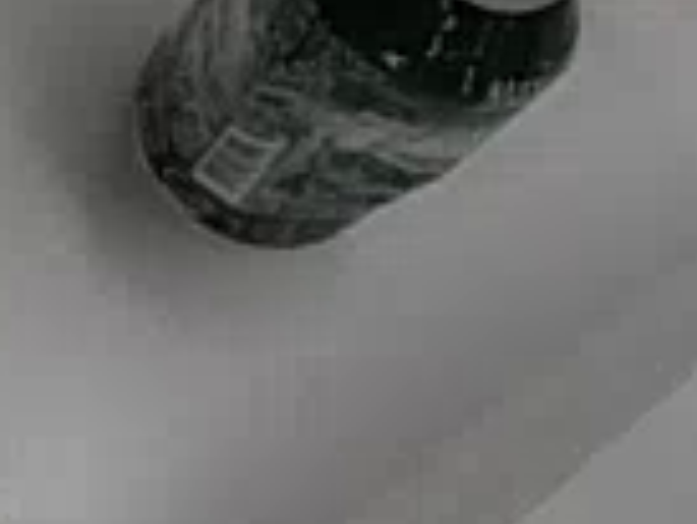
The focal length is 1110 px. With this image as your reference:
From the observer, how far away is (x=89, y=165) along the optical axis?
0.262 metres

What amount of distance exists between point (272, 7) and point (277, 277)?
0.285 ft

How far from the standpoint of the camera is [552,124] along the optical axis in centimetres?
34.3

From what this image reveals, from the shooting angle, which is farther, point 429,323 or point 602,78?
point 602,78

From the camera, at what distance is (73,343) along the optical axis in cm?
24.6

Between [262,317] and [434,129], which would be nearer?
[434,129]

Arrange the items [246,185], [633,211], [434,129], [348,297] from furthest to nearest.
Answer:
[633,211] → [348,297] → [246,185] → [434,129]

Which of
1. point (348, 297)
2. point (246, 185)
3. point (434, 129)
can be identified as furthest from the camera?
point (348, 297)

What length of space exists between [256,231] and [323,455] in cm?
5.5

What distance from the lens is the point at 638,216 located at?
0.348m

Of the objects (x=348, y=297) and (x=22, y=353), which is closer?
(x=22, y=353)

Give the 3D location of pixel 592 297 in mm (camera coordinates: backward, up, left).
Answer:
(-328, -9, -65)

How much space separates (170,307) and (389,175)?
2.39 inches

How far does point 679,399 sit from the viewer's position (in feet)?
1.080

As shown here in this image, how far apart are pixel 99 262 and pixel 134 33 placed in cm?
6.5

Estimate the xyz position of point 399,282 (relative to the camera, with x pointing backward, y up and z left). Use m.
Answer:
(-0.297, -0.005, -0.012)

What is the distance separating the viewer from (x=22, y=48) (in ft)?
0.864

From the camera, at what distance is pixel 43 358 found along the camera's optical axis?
242mm

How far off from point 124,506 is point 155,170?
0.080m

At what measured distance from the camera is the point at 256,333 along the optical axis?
271 mm

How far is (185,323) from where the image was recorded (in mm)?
262

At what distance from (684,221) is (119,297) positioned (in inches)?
7.22

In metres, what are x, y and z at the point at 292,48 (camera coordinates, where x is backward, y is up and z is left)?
(-0.209, 0.041, 0.011)
